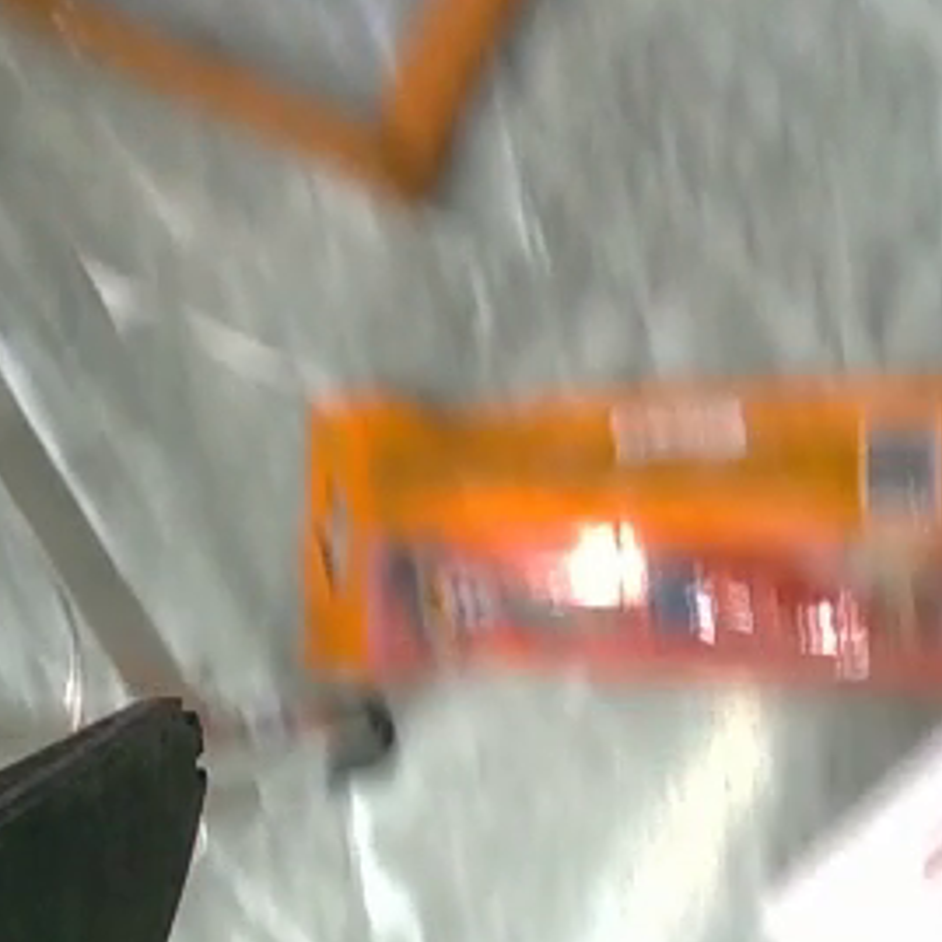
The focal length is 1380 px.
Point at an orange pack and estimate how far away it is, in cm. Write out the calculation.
Location: (800, 534)
Opposite edges: (656, 386), (656, 670)
Apparent size = 670 - 386 = 284 px
Real size: about 7.1 cm
Distance = focal length * real size / apparent size = 1380 * 7.1 / 284 = 34.5 cm
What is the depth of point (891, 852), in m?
0.300
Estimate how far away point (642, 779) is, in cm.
35.0
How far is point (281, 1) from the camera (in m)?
0.387
